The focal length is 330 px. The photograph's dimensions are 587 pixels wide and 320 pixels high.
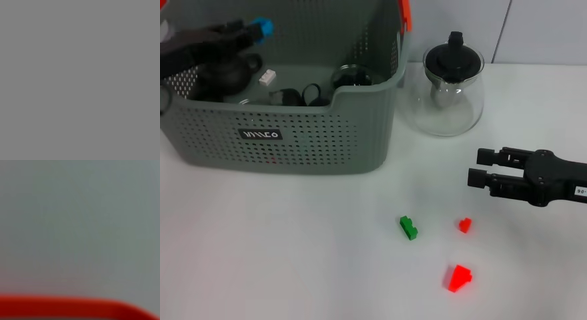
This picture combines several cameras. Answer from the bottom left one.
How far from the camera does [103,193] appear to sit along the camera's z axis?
0.389 metres

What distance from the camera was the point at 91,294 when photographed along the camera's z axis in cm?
42.9

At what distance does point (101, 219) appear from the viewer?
40.1cm

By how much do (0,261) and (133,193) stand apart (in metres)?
0.192

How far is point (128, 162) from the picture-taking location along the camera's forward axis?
0.399m

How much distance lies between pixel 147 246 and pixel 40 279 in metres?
0.177

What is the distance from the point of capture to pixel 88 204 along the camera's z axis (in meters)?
0.381

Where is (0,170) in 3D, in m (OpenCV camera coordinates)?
(-0.075, -0.065, 0.304)

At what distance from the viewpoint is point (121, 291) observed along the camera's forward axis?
46.6cm

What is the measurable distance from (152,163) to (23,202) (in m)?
0.188

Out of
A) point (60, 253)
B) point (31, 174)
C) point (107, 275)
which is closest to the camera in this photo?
point (31, 174)

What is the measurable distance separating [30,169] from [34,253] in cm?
9.2

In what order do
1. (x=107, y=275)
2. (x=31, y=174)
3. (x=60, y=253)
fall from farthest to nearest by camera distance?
1. (x=107, y=275)
2. (x=60, y=253)
3. (x=31, y=174)

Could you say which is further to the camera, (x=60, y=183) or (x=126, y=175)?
(x=126, y=175)

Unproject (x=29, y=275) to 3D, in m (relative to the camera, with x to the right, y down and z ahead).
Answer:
(-0.056, 0.040, 0.360)

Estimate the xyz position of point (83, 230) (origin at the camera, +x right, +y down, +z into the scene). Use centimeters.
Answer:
(0.4, -1.2, 38.8)

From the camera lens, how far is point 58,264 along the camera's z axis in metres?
0.380

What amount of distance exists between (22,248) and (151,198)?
0.649ft

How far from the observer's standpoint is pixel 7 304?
12.85 inches

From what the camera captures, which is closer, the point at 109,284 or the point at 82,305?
the point at 82,305

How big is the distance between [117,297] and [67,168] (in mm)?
206

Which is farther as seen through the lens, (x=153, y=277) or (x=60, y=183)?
(x=153, y=277)

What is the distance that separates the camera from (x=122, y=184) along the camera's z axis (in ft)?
1.324
